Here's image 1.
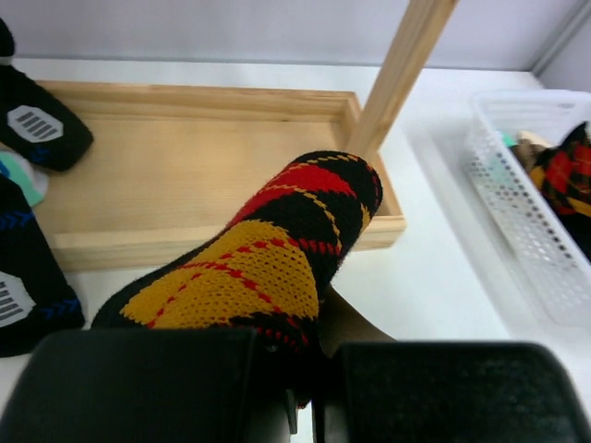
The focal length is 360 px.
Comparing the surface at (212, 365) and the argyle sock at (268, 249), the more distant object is the argyle sock at (268, 249).
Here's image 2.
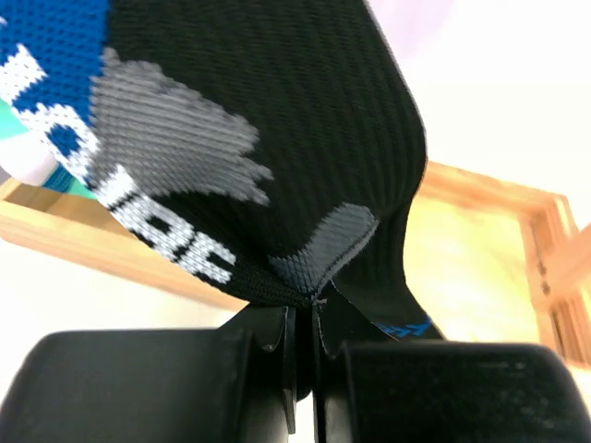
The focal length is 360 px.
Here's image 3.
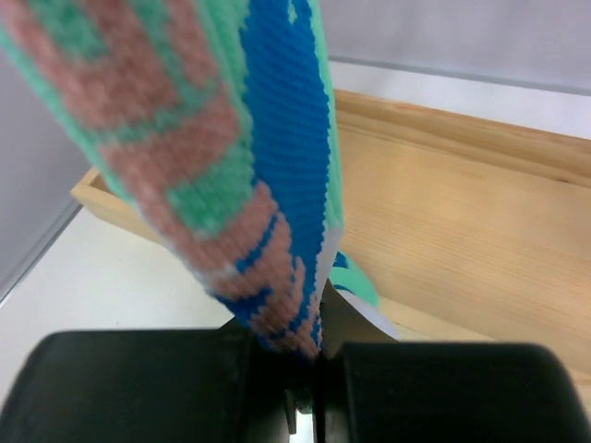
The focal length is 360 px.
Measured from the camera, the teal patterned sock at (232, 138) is 5.1 centimeters away.
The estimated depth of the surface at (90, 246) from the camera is 40.4 centimeters.
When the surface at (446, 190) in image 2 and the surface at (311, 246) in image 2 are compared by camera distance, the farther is the surface at (446, 190) in image 2.
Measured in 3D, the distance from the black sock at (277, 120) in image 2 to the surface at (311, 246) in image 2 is 3.3 centimeters.
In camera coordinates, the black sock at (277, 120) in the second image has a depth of 7.7 centimeters.
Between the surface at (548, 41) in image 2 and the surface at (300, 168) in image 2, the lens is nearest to the surface at (300, 168) in image 2.
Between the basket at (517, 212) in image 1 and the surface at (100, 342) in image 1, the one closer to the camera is the surface at (100, 342) in image 1.
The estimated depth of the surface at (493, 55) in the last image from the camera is 46.6 centimeters.
